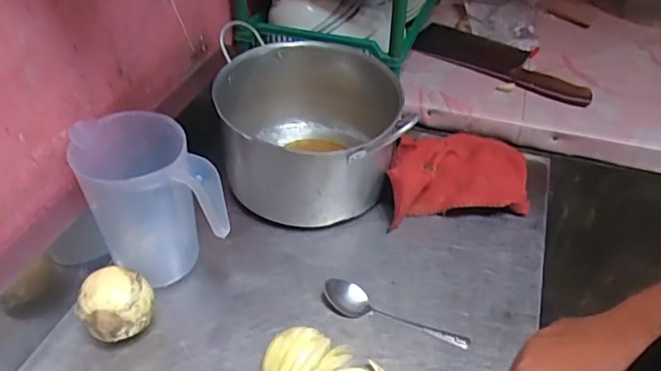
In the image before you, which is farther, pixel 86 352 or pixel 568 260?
pixel 568 260

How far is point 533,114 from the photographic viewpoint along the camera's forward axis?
81.2 cm

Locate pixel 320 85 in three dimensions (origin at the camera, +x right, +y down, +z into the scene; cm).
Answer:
(-1.4, -14.4, 78.8)

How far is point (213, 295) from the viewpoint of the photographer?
60.2 cm

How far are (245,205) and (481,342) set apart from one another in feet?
1.03

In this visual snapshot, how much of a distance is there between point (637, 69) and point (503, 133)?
0.989 feet

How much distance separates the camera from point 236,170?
2.142 feet

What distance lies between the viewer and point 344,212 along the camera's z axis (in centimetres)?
66.2

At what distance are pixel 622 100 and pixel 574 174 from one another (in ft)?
0.48

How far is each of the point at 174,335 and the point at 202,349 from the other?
3.5 cm

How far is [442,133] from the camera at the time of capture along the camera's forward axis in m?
0.83

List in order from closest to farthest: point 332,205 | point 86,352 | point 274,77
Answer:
1. point 86,352
2. point 332,205
3. point 274,77

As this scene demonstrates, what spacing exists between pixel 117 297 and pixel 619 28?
983 mm

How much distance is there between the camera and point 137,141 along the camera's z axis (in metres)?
0.56

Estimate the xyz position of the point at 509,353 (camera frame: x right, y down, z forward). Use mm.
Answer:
(178, 167, 548)

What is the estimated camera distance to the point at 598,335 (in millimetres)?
355

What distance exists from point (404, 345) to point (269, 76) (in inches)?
15.72

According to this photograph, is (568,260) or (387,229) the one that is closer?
(387,229)

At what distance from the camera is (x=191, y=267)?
0.61 meters

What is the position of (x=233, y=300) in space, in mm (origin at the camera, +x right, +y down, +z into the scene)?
(-106, 125, 599)

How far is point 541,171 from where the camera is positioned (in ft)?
2.60

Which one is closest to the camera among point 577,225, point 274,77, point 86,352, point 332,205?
point 86,352
